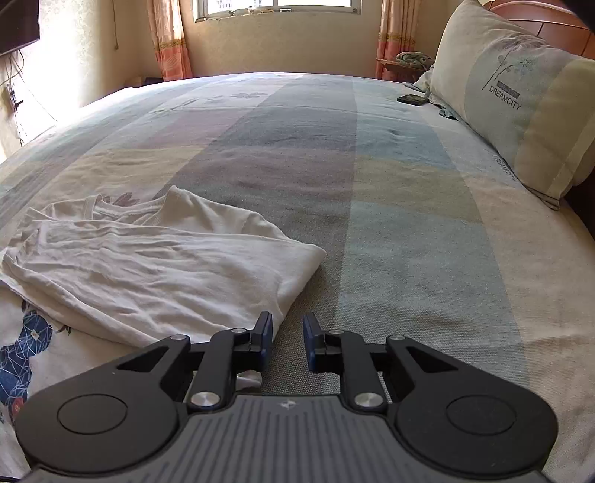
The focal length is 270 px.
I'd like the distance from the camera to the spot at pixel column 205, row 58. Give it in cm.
192.9 cm.
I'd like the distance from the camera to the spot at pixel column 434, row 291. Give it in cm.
21.4 cm.
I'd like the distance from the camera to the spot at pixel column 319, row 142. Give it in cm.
41.6 cm.
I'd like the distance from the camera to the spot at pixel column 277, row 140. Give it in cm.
42.8 cm.
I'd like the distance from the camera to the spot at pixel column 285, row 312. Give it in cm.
19.4 cm.
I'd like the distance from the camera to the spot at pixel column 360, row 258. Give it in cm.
24.3 cm.
